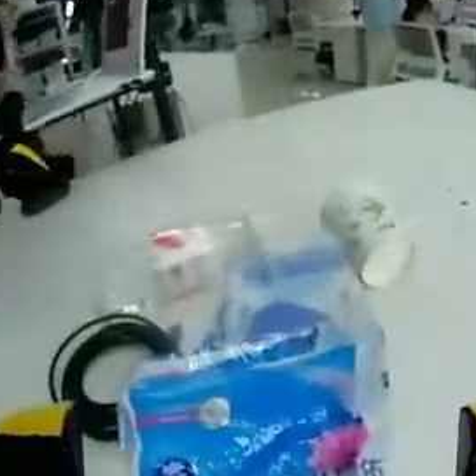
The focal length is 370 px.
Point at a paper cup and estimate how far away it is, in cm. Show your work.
Position in the image: (356, 216)
Opposite edges: (341, 190), (399, 277)
Apparent size = √((399 - 341)² + (277 - 190)²) = 105 px
Real size ≈ 9.3 cm
Depth = focal length × real size / apparent size = 370 × 9.3 / 105 = 32.8 cm
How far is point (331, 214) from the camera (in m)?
0.33
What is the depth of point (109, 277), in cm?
37.9
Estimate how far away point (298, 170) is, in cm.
52.7
